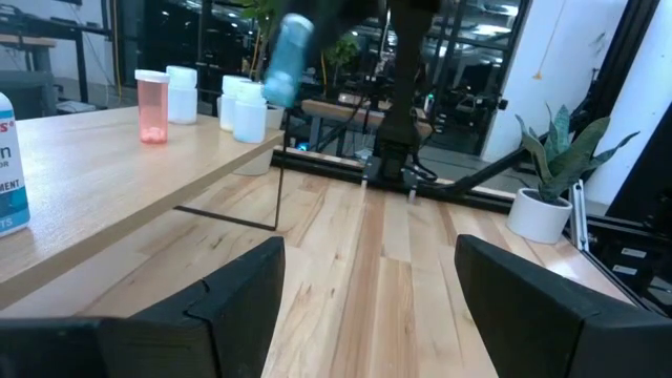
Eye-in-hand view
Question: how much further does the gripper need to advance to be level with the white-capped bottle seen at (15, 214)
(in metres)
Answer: 0.039 metres more.

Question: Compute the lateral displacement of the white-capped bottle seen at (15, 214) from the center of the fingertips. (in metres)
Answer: My estimate is 0.153 metres left.

